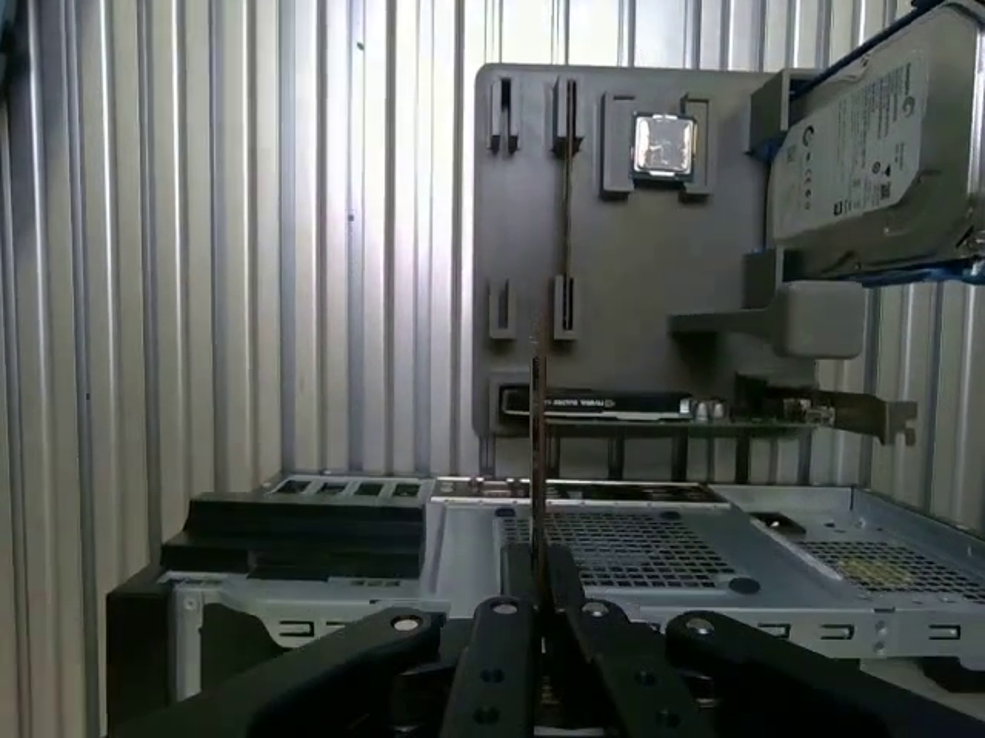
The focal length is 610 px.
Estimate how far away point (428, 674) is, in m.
0.104
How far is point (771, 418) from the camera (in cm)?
29.3
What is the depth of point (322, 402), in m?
0.360
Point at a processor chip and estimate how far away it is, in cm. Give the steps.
Location: (662, 137)
Edge pixels: (664, 114), (664, 179)
Apparent size = 179 − 114 = 65 px
Actual size ≈ 3.5 cm
Distance = focal length × actual size ÷ apparent size = 610 × 3.5 ÷ 65 = 32.8 cm
